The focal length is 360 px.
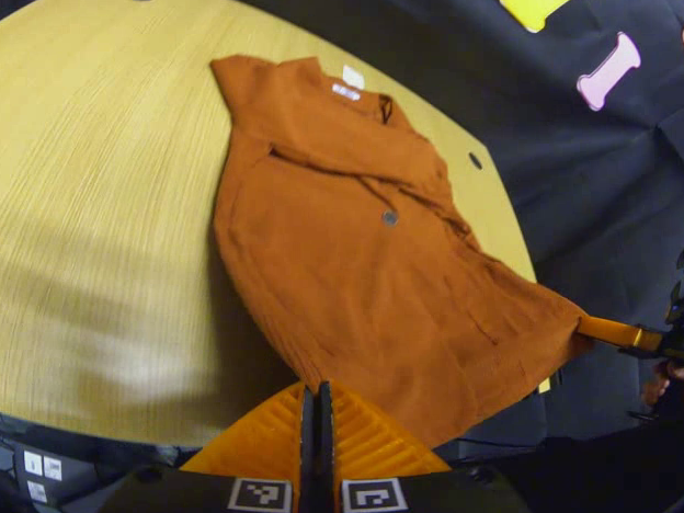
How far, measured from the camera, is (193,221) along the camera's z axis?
279mm

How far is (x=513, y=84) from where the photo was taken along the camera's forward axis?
71.8 centimetres

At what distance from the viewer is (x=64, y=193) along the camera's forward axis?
0.683ft

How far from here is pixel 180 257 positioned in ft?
0.852

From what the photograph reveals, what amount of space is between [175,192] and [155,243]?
2.35 inches

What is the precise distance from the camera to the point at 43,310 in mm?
171

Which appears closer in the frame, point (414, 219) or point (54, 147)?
point (54, 147)

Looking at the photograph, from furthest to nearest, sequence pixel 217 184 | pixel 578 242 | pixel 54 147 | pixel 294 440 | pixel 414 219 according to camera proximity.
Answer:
pixel 578 242 > pixel 414 219 > pixel 217 184 > pixel 54 147 > pixel 294 440

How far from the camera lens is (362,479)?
7.3 cm

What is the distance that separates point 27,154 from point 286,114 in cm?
27.9

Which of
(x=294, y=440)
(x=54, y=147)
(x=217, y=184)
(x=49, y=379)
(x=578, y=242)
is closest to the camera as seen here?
(x=294, y=440)

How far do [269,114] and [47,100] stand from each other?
0.807 ft

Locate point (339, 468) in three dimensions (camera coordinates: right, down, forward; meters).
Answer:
(0.000, 0.070, 0.084)

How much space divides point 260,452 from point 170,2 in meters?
0.659

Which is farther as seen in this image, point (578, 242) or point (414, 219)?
point (578, 242)

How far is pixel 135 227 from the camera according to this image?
0.796 feet

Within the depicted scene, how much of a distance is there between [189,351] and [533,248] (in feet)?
3.911

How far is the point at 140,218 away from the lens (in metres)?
0.248

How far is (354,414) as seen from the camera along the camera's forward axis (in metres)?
0.119

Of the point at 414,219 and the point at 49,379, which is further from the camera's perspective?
the point at 414,219

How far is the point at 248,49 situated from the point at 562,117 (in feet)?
2.901

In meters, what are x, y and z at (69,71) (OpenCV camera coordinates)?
(-0.284, -0.218, 0.234)

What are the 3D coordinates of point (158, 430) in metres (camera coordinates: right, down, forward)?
(-0.122, 0.136, 0.187)
